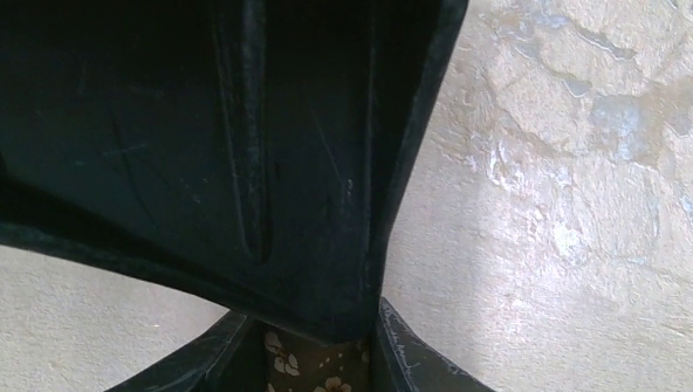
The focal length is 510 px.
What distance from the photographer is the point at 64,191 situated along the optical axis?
0.214ft

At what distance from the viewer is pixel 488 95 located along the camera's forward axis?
177mm

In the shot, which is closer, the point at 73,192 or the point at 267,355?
the point at 73,192

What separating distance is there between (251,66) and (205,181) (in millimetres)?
18

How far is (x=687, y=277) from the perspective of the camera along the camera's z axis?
165 millimetres

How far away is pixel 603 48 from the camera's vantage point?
181 mm

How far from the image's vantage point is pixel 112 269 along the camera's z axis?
0.232ft

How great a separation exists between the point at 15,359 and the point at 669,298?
21.3cm

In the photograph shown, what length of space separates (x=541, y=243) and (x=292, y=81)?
0.412ft

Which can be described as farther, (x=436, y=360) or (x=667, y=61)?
(x=667, y=61)

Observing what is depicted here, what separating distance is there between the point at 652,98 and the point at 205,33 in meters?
0.170

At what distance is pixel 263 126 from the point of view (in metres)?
0.071

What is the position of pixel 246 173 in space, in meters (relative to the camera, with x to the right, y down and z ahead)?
(-0.015, -0.003, 0.075)

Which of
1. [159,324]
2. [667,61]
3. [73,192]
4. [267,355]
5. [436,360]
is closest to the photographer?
[73,192]

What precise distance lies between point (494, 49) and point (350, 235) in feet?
0.398

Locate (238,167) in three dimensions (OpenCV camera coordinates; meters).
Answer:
(-0.016, -0.004, 0.074)

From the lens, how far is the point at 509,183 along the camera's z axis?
0.562ft

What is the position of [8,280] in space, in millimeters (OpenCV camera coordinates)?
(-111, 28, 163)

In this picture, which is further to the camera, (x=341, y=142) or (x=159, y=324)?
(x=159, y=324)

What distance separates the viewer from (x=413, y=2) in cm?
5.9

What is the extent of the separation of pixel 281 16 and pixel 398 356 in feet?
0.209

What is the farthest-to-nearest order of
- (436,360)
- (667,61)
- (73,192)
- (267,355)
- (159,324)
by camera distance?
(667,61) → (159,324) → (267,355) → (436,360) → (73,192)

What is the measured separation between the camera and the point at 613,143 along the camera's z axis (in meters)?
0.174
